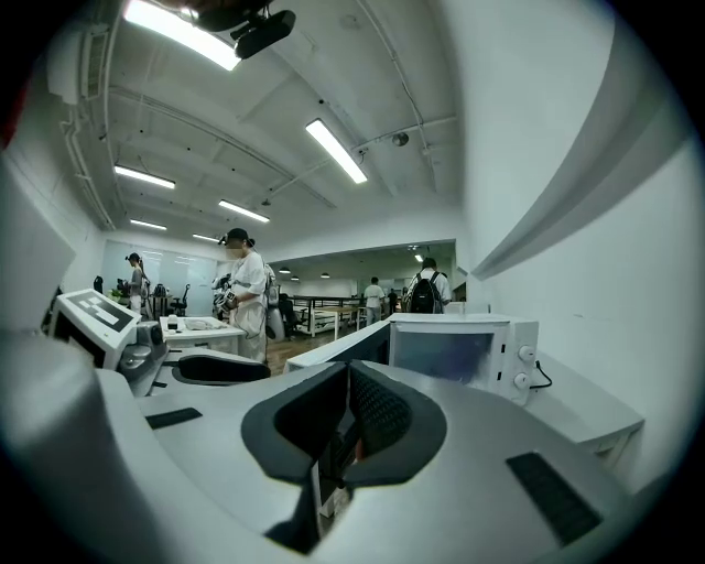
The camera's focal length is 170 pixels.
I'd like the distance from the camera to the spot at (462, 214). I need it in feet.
about 8.3 feet
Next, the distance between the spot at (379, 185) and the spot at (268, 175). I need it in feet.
about 7.6 feet
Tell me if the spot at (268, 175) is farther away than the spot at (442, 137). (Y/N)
Y
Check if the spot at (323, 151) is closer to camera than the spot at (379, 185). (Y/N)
Y
